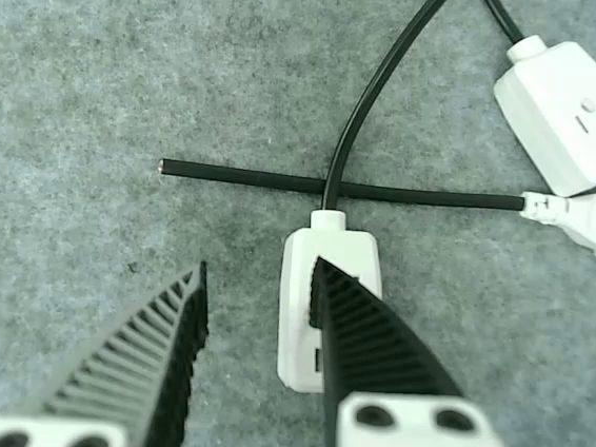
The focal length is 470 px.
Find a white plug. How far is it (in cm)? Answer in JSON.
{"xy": [547, 94], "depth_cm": 16.2}
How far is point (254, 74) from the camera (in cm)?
17.4
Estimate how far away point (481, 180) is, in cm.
17.7
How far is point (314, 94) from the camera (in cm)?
17.5
